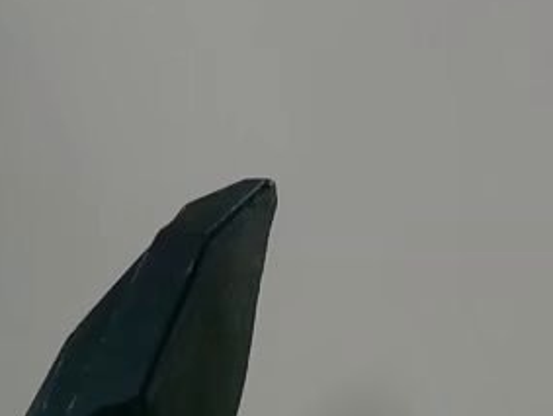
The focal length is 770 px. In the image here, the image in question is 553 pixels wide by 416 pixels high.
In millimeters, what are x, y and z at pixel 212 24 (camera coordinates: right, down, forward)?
(-21, -62, 261)

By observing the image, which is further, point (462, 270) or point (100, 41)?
point (100, 41)

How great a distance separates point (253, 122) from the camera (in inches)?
9.09

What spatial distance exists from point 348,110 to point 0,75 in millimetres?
107

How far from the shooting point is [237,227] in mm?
113

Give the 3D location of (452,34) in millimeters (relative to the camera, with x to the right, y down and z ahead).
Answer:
(60, -60, 257)

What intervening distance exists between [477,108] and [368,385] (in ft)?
0.33

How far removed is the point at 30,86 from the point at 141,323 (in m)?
0.17

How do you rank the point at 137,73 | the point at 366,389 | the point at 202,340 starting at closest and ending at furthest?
1. the point at 202,340
2. the point at 366,389
3. the point at 137,73

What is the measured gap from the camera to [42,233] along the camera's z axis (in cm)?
20.9

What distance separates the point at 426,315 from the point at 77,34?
150 mm

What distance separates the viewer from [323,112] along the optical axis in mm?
232

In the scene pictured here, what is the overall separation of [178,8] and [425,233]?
0.12m

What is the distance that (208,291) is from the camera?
0.334ft

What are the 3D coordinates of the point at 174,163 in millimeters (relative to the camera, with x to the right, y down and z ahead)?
(-28, -13, 223)

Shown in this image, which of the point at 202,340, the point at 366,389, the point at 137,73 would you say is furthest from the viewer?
the point at 137,73

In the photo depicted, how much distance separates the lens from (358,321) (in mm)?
190

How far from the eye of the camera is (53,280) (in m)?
0.20

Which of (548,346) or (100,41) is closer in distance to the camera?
(548,346)

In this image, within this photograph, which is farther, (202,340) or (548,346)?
(548,346)

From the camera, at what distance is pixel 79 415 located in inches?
3.20

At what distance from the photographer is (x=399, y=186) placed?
21.5cm
